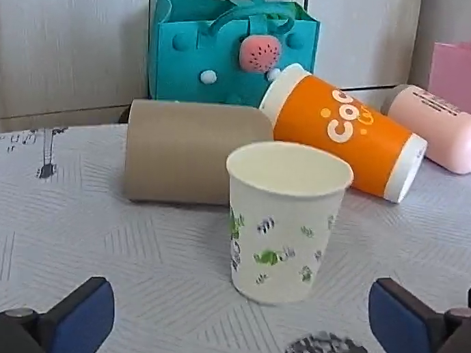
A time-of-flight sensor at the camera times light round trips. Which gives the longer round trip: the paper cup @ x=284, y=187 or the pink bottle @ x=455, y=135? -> the pink bottle
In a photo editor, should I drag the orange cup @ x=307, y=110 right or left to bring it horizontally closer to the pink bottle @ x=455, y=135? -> right
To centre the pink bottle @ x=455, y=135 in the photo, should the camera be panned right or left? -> right
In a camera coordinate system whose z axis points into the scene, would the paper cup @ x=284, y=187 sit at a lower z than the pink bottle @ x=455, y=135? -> yes
